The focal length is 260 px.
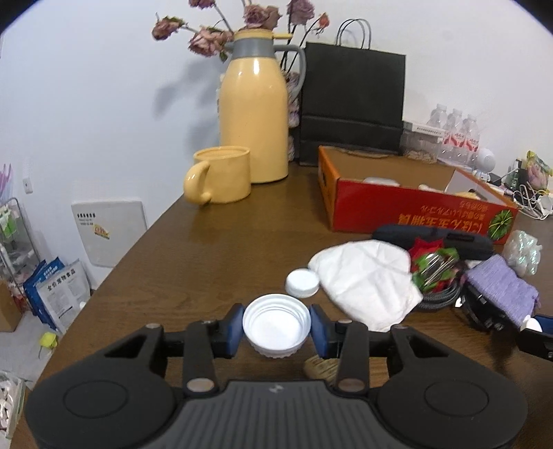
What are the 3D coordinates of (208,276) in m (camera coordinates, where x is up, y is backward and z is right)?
(-0.028, -0.255, -0.070)

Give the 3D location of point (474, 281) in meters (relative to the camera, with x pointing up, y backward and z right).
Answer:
(-0.031, -0.193, 0.190)

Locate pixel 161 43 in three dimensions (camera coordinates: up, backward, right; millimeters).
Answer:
(649, -551, -362)

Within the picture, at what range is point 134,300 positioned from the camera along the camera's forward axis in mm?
219

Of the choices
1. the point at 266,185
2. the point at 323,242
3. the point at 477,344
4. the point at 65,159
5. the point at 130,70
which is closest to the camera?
the point at 477,344

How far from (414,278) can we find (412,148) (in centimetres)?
51.2

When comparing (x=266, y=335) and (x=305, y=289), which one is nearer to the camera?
(x=266, y=335)

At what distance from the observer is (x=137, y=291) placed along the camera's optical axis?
230 millimetres

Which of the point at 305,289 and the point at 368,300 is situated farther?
the point at 305,289

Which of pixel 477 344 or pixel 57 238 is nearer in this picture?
pixel 477 344

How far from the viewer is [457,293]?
0.671ft

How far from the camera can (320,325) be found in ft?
0.379

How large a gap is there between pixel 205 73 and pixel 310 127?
0.371 metres

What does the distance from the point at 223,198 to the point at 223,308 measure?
0.237m

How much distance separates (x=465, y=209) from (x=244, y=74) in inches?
17.01

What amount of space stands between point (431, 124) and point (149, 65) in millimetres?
903

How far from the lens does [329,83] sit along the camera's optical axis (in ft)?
1.709

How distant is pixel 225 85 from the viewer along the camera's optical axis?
404mm

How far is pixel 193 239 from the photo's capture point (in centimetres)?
31.7

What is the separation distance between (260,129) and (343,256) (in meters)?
0.313

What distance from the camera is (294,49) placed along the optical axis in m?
0.387

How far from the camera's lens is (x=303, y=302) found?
0.732 feet

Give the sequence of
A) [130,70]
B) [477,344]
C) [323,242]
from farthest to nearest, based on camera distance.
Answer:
[130,70], [323,242], [477,344]
